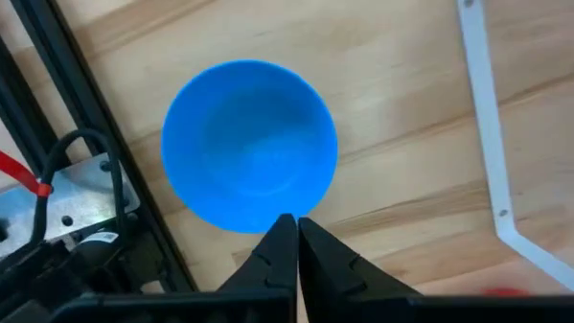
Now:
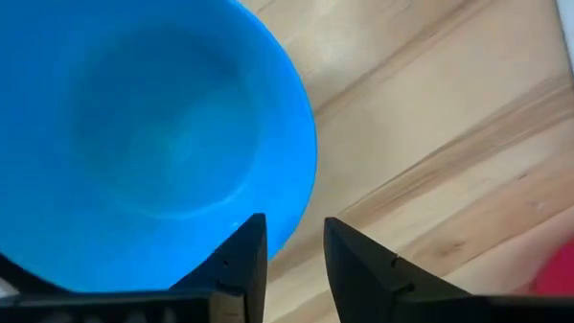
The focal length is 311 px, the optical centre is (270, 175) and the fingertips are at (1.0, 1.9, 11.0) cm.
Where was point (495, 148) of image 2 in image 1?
[438, 212]
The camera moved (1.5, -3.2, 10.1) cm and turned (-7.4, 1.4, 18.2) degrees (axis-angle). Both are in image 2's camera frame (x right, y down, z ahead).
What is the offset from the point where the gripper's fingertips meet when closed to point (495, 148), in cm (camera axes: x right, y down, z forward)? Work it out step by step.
Same point in image 1: (438, 212)
Lens distortion: small
With the camera's turn undone = (438, 212) rotated by (7.4, -1.4, -18.2) degrees = (426, 120)
Shift in x = 426 − 495 = -69 px
Pixels from centre = 426 − 270 = 156 px
Depth = (focal length × move right − pixels from centre × move ahead) / shift = (311 × 1.5 − 156 × 10.1) / (-69) = (466.5 − 1575.6) / (-69) = -1109.1 / (-69) = 16.1 cm
Right of the camera ≈ 11.8 cm
Down from the camera ≈ -1.4 cm
Offset = (right, down, depth) − fingertips = (11.8, -1.4, 16.1) − (1.0, 1.9, 11.0) = (10.8, -3.3, 5.1) cm
Would the fingertips close on that exact spot? no
